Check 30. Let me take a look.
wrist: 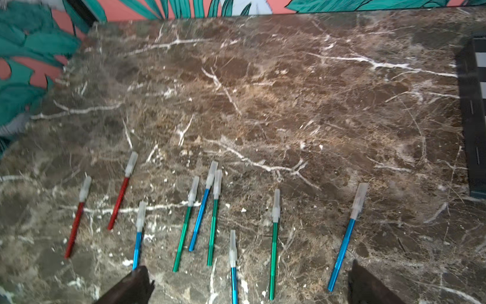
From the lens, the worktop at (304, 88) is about 39.2 cm away.
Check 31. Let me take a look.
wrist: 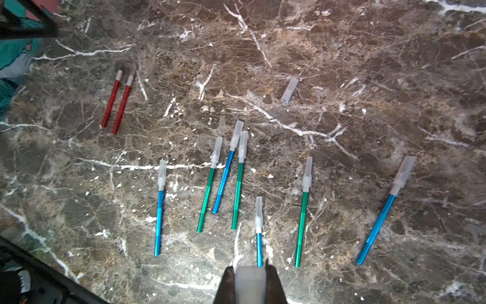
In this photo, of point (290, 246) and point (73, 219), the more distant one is point (73, 219).
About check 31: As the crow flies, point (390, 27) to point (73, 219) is 62.0 cm.
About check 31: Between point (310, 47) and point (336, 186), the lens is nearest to point (336, 186).
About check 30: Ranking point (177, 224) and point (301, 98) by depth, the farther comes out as point (301, 98).
